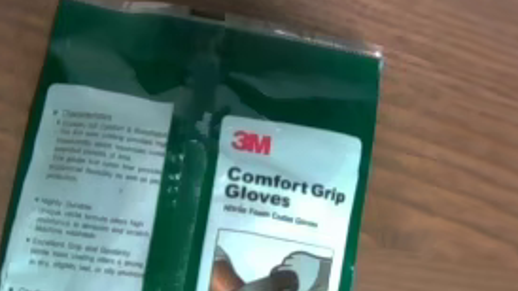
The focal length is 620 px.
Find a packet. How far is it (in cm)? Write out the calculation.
Position in the image: (174, 278)
Opposite edges: (3, 241), (350, 283)
Apparent size = √((350 − 3)² + (283 − 241)²) = 350 px
Physical size ≈ 13.4 cm
Distance = focal length × physical size ÷ apparent size = 620 × 13.4 ÷ 350 = 23.7 cm
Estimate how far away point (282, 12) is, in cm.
29.2
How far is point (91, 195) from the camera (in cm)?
23.1
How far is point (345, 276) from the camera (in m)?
0.255
